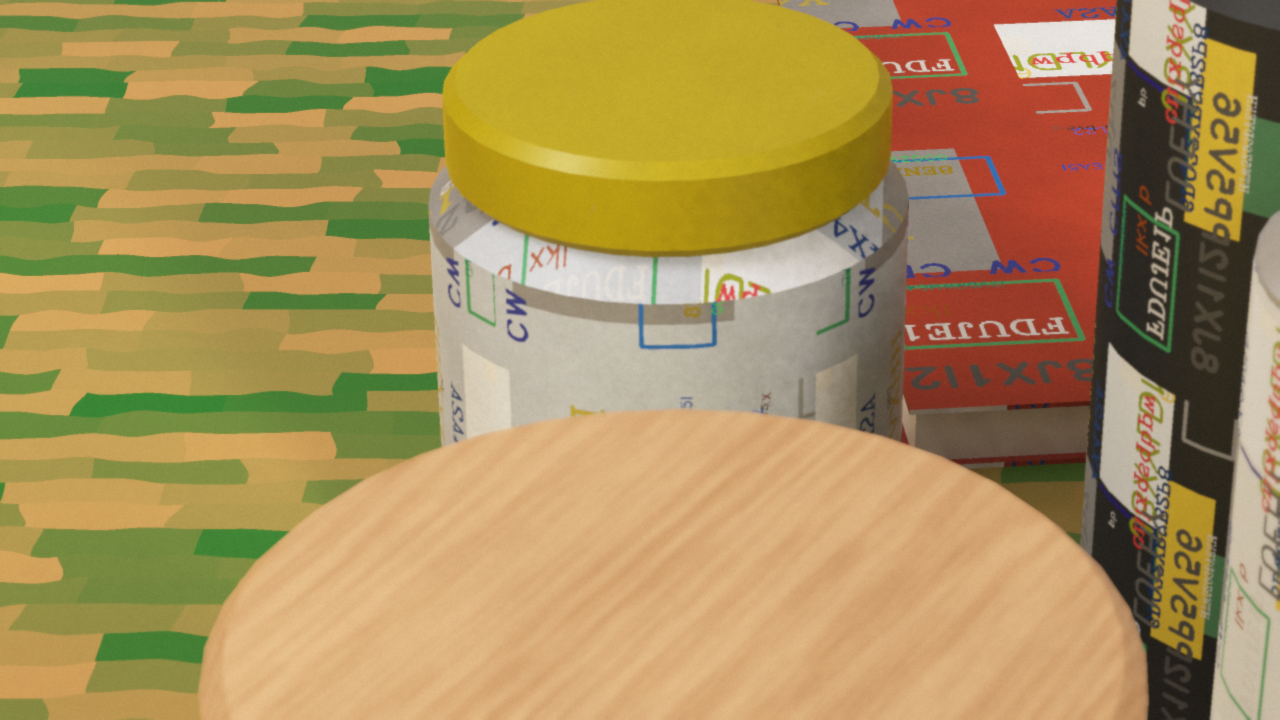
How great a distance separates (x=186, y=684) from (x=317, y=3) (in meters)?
0.297

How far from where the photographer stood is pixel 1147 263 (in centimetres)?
40.9

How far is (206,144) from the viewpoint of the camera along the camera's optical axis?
0.667m

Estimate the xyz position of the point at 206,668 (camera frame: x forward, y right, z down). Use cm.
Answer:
(24.0, -3.5, 2.5)

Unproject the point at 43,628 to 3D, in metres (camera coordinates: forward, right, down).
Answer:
(0.496, -0.100, 0.045)

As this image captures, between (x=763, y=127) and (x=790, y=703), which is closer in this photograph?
(x=790, y=703)

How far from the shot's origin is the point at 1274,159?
386 mm

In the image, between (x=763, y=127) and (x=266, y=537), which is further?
(x=266, y=537)

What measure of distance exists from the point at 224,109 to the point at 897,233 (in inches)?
11.00

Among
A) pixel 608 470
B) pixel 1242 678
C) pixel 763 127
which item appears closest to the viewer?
pixel 608 470

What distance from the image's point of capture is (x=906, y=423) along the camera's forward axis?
1.788ft

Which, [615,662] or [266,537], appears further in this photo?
[266,537]

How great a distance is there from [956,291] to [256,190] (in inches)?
6.48

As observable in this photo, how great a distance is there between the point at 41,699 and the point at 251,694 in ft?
0.834

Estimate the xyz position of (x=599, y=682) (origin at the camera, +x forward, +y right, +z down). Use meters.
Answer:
(0.234, -0.003, 0.026)

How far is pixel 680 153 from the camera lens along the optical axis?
0.419 meters

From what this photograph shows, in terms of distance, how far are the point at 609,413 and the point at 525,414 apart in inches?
6.58

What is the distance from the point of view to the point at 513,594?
9.68 inches

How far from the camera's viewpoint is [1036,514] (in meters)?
0.256

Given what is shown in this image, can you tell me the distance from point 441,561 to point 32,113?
1.499ft

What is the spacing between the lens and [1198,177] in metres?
0.395

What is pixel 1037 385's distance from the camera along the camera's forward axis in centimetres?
53.7

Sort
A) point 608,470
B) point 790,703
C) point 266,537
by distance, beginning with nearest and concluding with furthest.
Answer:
1. point 790,703
2. point 608,470
3. point 266,537
